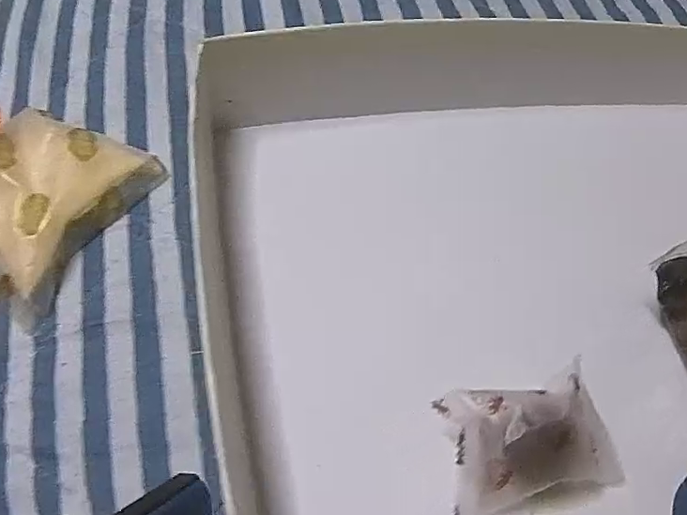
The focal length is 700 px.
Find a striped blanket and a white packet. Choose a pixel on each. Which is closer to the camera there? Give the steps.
Striped blanket: pixel (76, 3), depth ≈ 33.2 cm
White packet: pixel (519, 444), depth ≈ 22.5 cm
Compare the depths: 22.5 < 33.2
Answer: white packet
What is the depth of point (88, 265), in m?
0.263
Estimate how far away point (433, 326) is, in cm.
26.7
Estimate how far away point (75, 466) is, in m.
0.219
